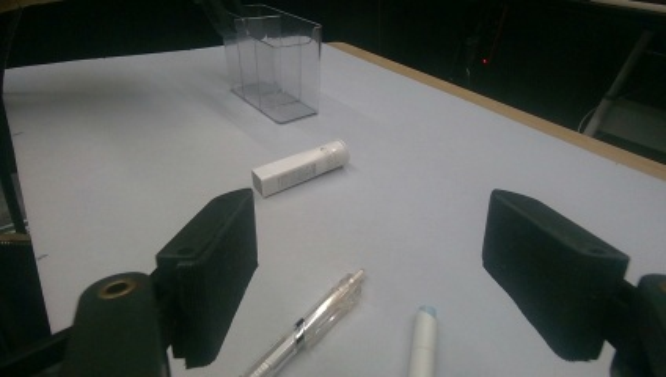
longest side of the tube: 9.2 cm.
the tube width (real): 2.5 cm.
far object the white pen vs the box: The box.
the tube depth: 29.3 cm.
